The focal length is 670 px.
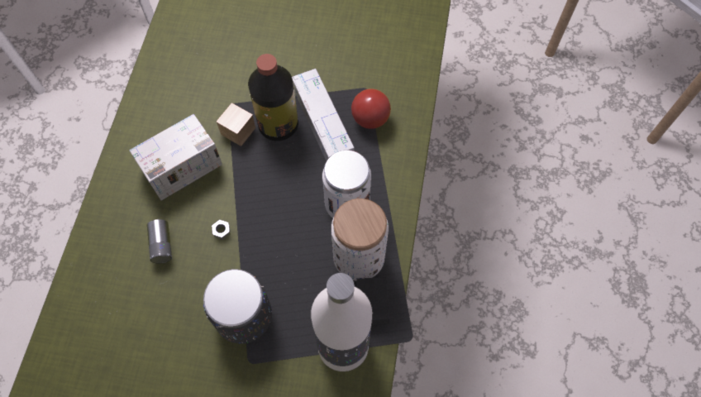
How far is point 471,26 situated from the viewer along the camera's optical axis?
2005 millimetres

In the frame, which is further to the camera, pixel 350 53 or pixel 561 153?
pixel 561 153

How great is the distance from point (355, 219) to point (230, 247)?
0.809 feet

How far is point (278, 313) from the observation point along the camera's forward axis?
1022 millimetres

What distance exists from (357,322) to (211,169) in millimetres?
445

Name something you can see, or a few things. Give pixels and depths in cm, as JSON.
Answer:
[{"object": "jar", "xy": [345, 179], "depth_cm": 97.8}, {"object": "bottle", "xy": [273, 99], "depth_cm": 103.2}]

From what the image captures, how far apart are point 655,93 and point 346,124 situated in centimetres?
116.2

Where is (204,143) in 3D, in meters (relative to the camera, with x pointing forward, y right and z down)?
(1.063, -0.231, -0.087)

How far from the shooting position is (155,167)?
1046 mm

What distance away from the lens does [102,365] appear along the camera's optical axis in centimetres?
99.1

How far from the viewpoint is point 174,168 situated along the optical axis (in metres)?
1.048

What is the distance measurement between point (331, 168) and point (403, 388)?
2.550ft

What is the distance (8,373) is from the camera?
5.201 ft

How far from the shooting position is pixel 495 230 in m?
1.735

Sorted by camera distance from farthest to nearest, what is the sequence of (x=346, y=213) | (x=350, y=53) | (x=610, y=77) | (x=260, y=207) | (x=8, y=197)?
(x=610, y=77) → (x=8, y=197) → (x=350, y=53) → (x=260, y=207) → (x=346, y=213)

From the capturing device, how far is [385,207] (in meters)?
1.095

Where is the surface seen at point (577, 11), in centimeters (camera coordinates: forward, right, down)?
(203.0, 68.7, -56.7)

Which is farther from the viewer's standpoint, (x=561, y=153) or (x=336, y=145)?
(x=561, y=153)
